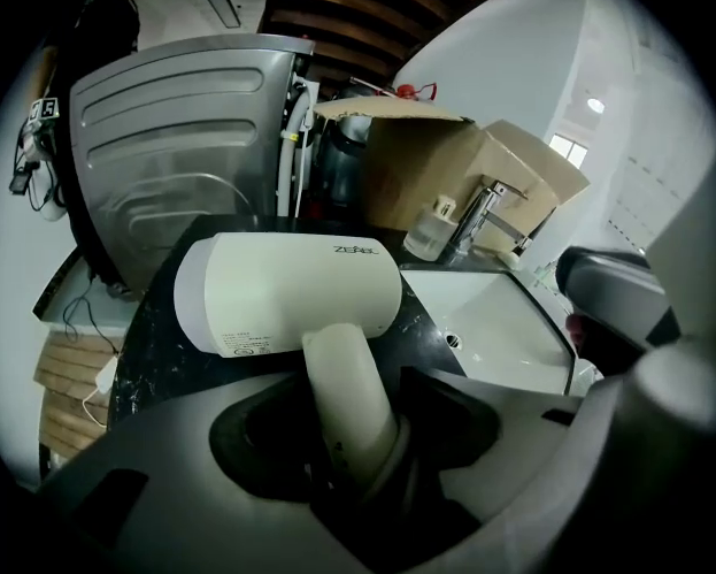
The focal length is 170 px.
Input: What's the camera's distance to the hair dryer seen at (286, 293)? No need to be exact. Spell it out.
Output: eight centimetres
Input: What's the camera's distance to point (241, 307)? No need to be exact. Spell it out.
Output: seven centimetres
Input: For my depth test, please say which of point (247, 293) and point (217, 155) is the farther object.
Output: point (217, 155)
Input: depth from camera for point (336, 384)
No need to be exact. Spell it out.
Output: seven centimetres
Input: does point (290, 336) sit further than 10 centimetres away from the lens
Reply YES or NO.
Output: NO
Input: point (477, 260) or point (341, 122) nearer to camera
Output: point (477, 260)
